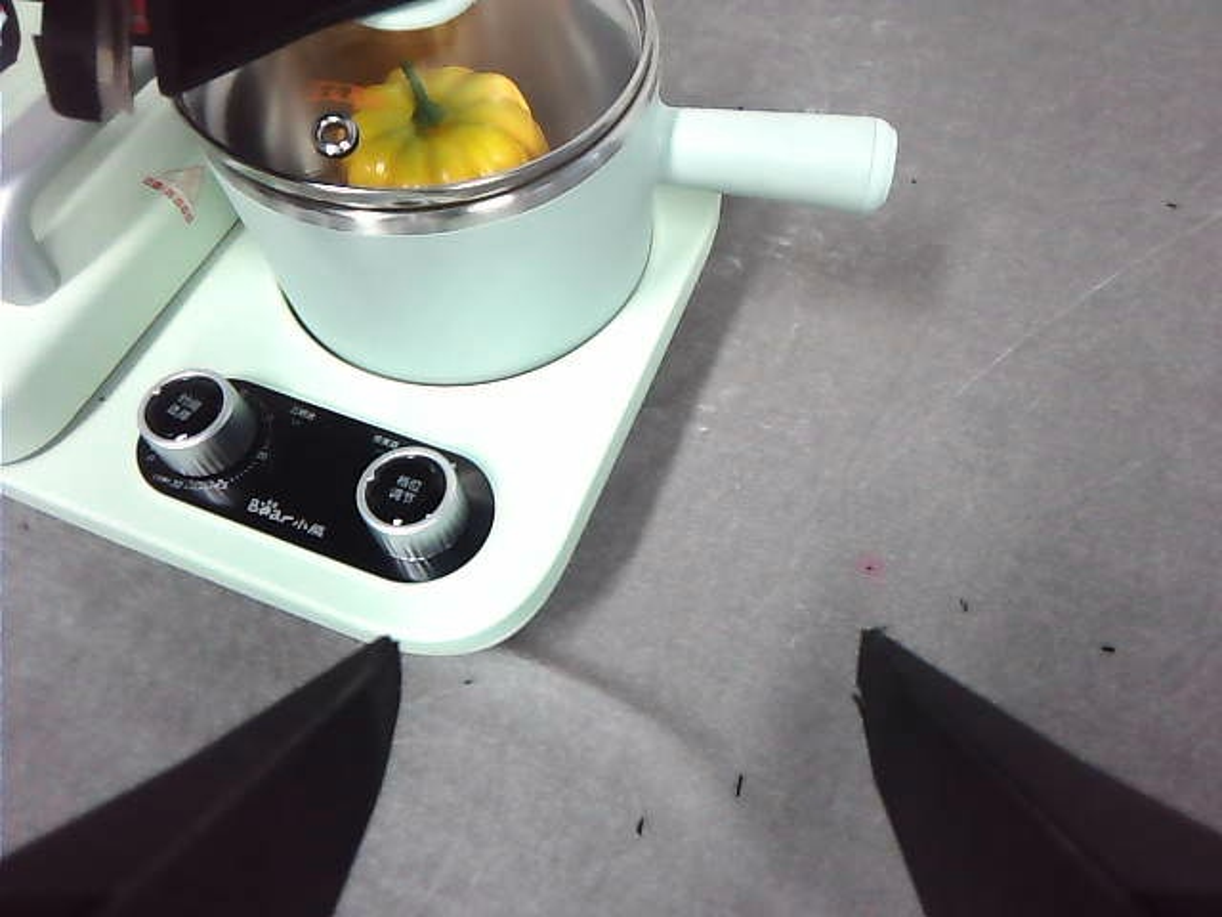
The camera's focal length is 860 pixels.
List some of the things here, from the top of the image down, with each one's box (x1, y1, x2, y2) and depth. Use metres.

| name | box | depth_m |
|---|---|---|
| mint green pot | [179, 0, 897, 384] | 0.280 |
| yellow pumpkin | [344, 63, 548, 187] | 0.316 |

